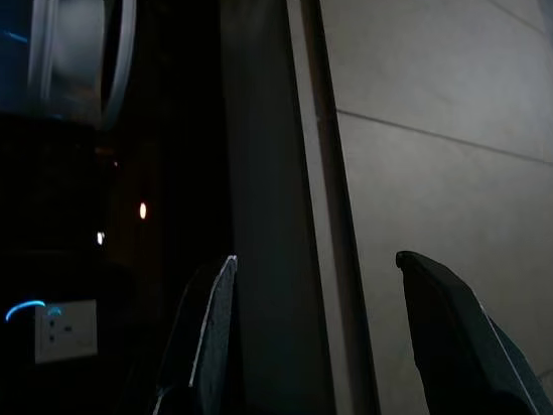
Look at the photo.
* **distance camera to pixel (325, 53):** 70.2 centimetres
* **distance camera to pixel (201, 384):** 6.9 centimetres
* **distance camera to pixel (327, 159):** 62.7 centimetres
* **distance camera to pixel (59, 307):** 65.4 centimetres
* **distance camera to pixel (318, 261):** 55.6 centimetres
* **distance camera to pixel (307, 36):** 70.3 centimetres
